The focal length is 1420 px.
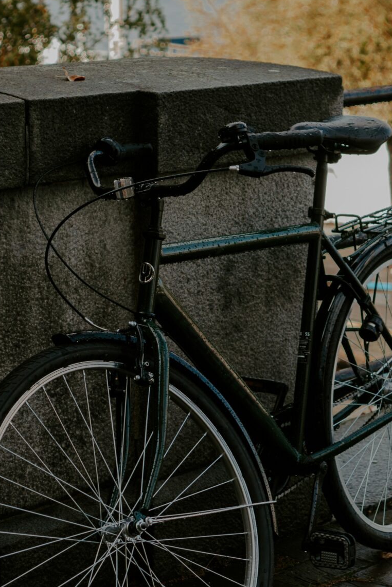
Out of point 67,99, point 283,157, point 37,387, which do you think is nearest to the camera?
point 37,387

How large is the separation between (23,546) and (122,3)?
27088 mm

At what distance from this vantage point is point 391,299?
448cm

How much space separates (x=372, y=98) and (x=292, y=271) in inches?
36.7

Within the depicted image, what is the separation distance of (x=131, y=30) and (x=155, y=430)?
89.6ft

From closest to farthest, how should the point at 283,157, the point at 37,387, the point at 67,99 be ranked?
the point at 37,387 → the point at 67,99 → the point at 283,157

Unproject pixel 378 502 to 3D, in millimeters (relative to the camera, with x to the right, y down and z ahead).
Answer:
(581, 665, 4507)

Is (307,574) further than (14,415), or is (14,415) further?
(307,574)

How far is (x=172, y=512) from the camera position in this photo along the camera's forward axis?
13.5 ft

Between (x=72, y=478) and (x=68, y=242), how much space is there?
66cm

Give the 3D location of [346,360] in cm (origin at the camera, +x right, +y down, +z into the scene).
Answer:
(45, 20, 427)

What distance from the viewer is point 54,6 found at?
1160 inches

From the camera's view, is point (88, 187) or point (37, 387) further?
point (88, 187)

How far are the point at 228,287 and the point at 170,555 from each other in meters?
0.81

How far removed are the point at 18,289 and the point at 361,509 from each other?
1.42 meters

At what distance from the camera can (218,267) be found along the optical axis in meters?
4.16

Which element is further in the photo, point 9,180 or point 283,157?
point 283,157

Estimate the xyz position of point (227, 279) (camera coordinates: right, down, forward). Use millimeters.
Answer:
(93, -42, 4189)

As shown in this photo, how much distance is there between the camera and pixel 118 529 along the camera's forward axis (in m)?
3.19

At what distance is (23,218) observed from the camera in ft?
11.9

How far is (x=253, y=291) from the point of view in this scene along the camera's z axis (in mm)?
4278

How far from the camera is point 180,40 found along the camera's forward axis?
42.9 m

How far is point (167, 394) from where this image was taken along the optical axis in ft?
10.7
